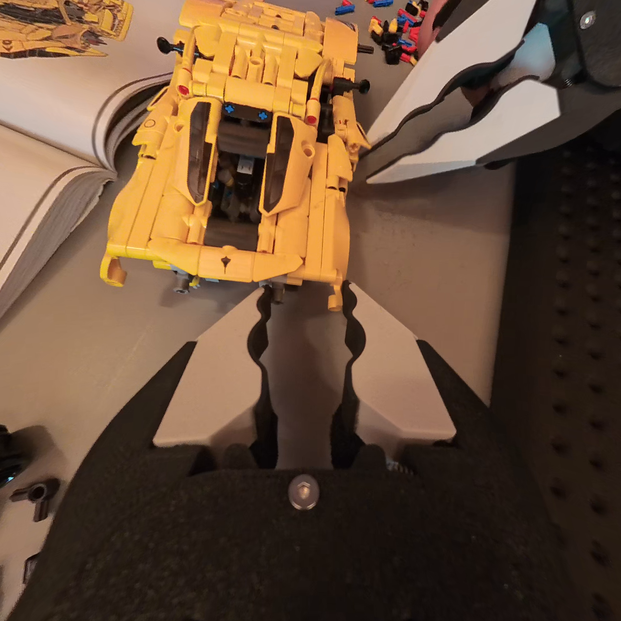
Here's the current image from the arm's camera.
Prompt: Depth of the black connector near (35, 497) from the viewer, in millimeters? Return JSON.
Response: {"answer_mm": 117}

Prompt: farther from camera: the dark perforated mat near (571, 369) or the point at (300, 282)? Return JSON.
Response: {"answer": "dark perforated mat near (571, 369)"}

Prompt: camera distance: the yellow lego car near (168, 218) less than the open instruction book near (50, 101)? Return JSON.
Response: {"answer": true}

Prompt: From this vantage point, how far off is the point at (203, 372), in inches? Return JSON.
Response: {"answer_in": 3.1}

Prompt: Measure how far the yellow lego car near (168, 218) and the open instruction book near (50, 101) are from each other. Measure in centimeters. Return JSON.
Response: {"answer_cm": 12.5}

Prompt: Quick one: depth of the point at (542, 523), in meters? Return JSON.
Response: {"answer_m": 0.049}

